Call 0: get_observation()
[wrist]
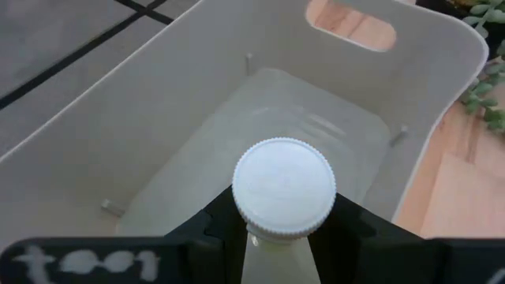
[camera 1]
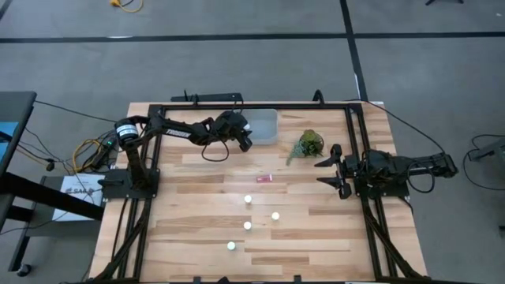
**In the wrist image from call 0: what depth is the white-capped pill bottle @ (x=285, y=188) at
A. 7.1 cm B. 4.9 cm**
A

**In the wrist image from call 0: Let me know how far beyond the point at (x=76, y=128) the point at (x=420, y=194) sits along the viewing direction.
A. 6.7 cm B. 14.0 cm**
A

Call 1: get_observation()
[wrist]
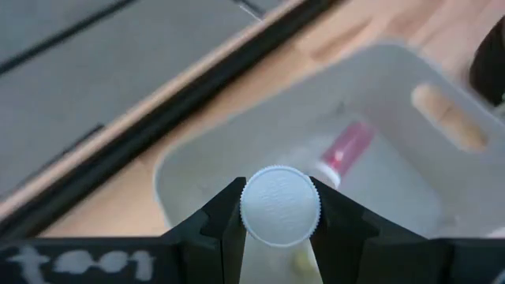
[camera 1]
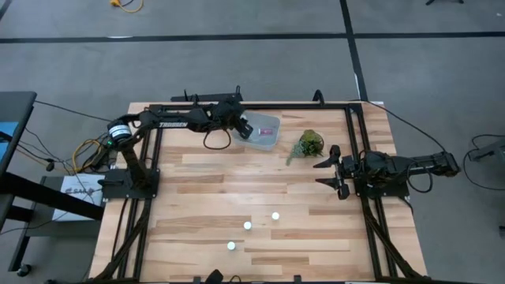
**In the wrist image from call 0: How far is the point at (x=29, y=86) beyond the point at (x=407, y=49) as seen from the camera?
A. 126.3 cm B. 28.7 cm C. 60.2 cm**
A

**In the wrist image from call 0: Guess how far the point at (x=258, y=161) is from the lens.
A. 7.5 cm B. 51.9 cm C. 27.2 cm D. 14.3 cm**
A

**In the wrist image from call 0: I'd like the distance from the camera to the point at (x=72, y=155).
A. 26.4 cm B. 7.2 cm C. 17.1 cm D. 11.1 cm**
D

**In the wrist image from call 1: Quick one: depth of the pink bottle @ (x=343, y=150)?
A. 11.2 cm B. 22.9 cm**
B

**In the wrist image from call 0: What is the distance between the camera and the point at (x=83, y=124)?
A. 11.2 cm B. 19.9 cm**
A

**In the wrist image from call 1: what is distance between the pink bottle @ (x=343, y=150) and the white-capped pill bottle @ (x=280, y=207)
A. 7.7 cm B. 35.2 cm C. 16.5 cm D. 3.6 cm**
C

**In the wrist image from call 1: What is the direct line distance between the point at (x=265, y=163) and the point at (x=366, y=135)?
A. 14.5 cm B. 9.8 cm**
B

